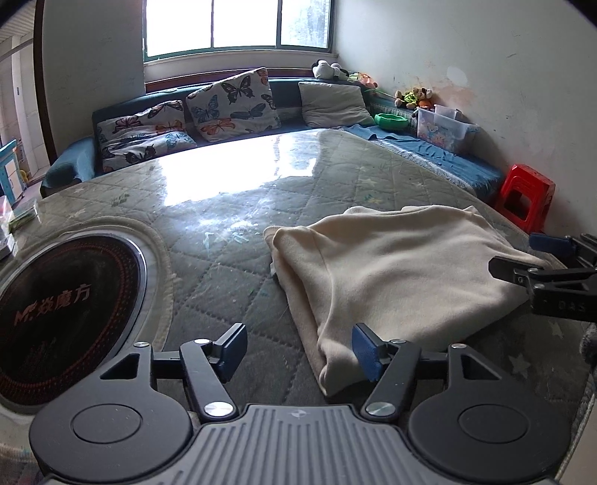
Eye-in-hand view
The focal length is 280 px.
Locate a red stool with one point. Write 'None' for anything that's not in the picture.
526,197
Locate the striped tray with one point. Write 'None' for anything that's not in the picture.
None
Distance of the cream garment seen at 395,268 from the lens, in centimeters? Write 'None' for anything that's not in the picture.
21.5
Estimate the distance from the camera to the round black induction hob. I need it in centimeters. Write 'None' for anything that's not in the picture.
19.4
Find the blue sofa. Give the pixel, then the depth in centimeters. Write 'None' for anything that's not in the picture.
429,149, 161.7 cm
